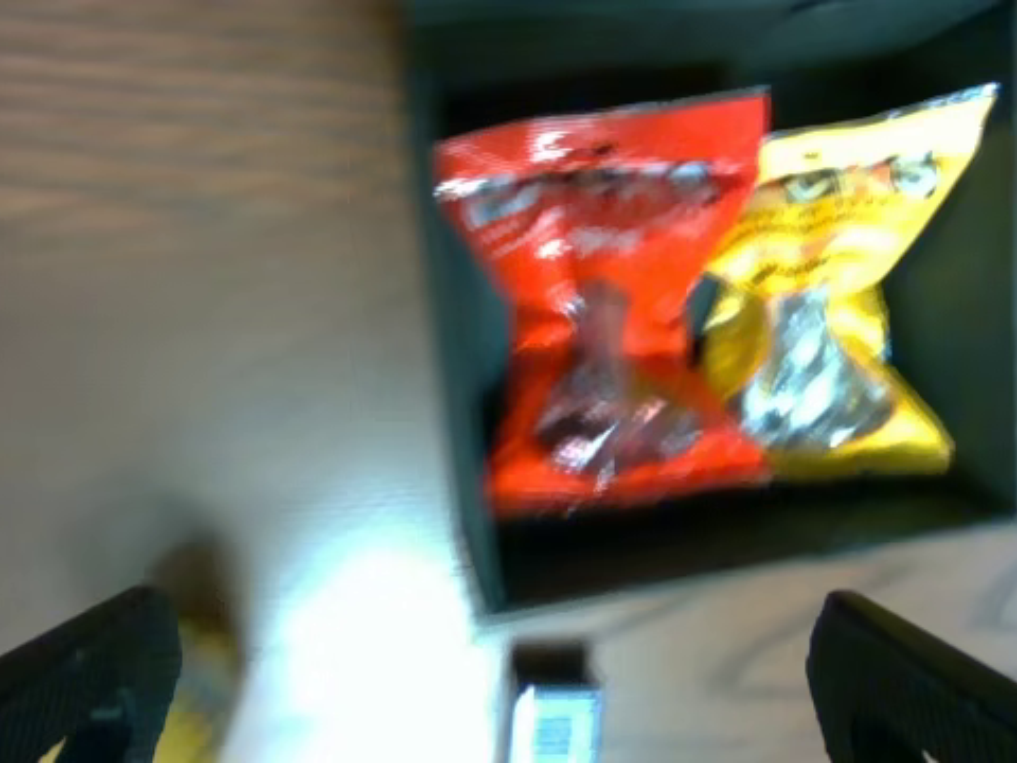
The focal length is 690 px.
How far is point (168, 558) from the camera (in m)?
0.280
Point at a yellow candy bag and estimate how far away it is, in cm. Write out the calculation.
Position in the image: (857, 176)
Edges: (814, 477), (858, 121)
Span in pixels = sqrt((858 - 814)^2 + (477 - 121)^2) = 359 px
Physical span: about 13.5 cm
Distance from the camera = focal length * physical span / span in pixels = 690 * 13.5 / 359 = 25.9 cm
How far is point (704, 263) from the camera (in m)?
0.254
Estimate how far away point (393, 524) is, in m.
0.291
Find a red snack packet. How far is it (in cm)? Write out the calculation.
Position in the image: (594, 200)
Edges: (598, 113), (639, 501)
Span in pixels = sqrt((639 - 598)^2 + (501 - 113)^2) = 390 px
Physical span: about 13.7 cm
Distance from the camera = focal length * physical span / span in pixels = 690 * 13.7 / 390 = 24.2 cm
